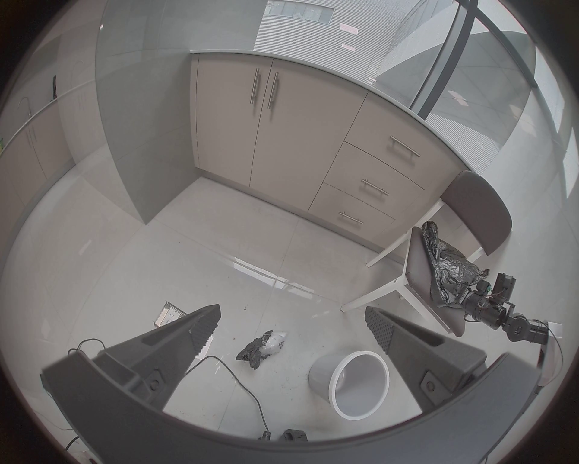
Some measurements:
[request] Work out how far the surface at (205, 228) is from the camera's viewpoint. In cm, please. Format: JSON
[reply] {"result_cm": 78.2}
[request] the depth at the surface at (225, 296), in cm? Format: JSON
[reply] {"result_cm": 61.5}
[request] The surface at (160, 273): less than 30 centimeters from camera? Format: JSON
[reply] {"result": false}
